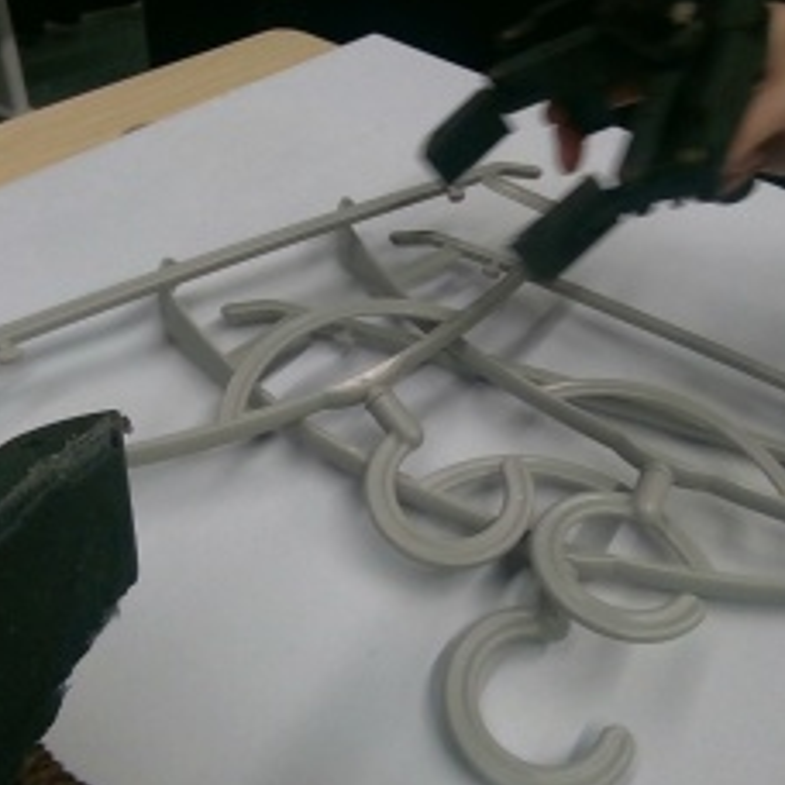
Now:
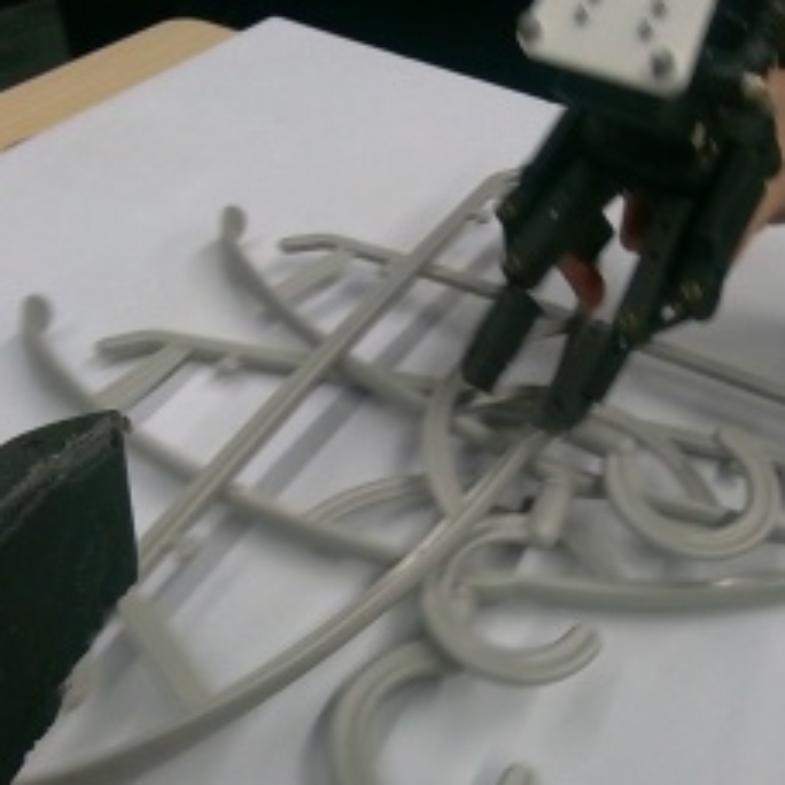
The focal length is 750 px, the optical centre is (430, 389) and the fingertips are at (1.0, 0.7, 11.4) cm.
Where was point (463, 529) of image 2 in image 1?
[569, 500]
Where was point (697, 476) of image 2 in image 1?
out of view
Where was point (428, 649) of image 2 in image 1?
[532, 614]
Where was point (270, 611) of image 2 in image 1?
[392, 566]
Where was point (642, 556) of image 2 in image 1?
[734, 548]
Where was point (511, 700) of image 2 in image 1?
[609, 669]
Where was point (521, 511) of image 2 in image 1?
[623, 491]
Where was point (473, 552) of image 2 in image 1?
[578, 523]
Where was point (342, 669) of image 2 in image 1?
[454, 626]
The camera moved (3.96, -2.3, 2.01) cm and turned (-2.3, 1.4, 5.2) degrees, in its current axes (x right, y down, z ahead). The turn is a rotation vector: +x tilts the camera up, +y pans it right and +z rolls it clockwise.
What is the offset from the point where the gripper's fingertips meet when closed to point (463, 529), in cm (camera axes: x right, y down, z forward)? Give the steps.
Same point in image 1: (569, 500)
Lens distortion: small
With the camera's turn undone = (569, 500) rotated by (2.3, -1.4, -5.2) degrees = (558, 457)
Shift in x = 558 − 463 = 95 px
Pixels from centre = 558 − 430 = 128 px
Depth = (focal length × move right − pixels from centre × move ahead) ÷ shift = (750 × 3.96 − 128 × 2.01) ÷ 95 = (2970 − 257.28) ÷ 95 = 2712.72 ÷ 95 = 28.6 cm
Right of the camera = (x − centre x) × depth ÷ focal length = (463 − 430) × 28.6 ÷ 750 = 1.3 cm
Down from the camera = (y − centre y) × depth ÷ focal length = (529 − 389) × 28.6 ÷ 750 = 5.3 cm
From the fingertips = (right, down, depth) − fingertips = (1.3, 5.3, 28.6) − (1.0, 0.7, 11.4) = (0.3, 4.6, 17.2) cm
Between the fingers? no
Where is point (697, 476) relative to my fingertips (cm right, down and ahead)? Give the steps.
Same point in image 1: out of view, so can't triangulate
Estimated depth ≈ 31.4 cm
Right of the camera = (x − centre x) × depth ÷ focal length = (697 − 430) × 31.4 ÷ 750 = 11.2 cm
Down from the camera = (y − centre y) × depth ÷ focal length = (476 − 389) × 31.4 ÷ 750 = 3.6 cm
From the fingertips = (right, down, depth) − fingertips = (11.2, 3.6, 31.4) − (1.0, 0.7, 11.4) = (10.2, 2.9, 20.0) cm
Between the fingers? no
